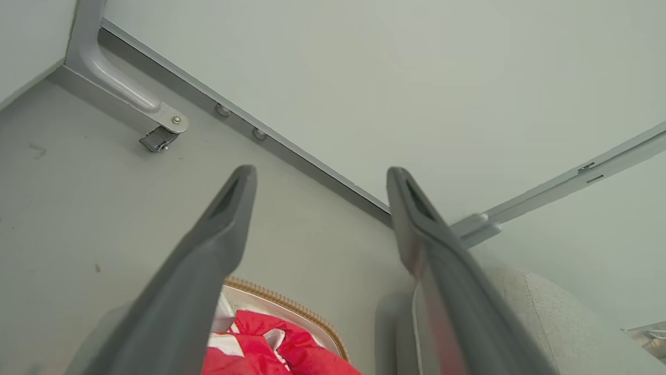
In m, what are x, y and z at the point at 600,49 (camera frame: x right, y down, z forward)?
(0.443, -0.228, 0.529)

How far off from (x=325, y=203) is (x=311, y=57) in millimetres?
378

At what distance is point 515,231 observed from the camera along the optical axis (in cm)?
91.6

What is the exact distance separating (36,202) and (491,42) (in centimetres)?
73.2

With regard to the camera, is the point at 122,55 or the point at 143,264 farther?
the point at 122,55

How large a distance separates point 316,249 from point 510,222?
20.78 inches

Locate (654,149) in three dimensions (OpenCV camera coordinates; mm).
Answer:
(667, -77, 679)

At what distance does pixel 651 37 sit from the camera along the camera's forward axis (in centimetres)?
50.7

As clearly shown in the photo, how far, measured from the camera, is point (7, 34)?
295 millimetres

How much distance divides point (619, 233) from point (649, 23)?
1.973ft

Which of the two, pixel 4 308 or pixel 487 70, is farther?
pixel 487 70

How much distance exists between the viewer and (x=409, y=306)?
701 mm

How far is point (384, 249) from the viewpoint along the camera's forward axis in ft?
2.945

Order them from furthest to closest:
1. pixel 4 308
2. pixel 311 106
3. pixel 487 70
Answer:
pixel 311 106
pixel 487 70
pixel 4 308

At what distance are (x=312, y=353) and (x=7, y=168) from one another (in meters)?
0.486

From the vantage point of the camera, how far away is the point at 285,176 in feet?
2.541

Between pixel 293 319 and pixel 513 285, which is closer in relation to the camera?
pixel 293 319

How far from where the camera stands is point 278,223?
693 millimetres

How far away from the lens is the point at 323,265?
724mm

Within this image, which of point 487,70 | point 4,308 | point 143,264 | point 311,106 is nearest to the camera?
point 4,308

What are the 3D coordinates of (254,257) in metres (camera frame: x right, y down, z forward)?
(-0.146, 0.130, 0.612)

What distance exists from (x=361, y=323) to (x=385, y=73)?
1.693 ft

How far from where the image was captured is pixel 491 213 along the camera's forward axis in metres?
0.866
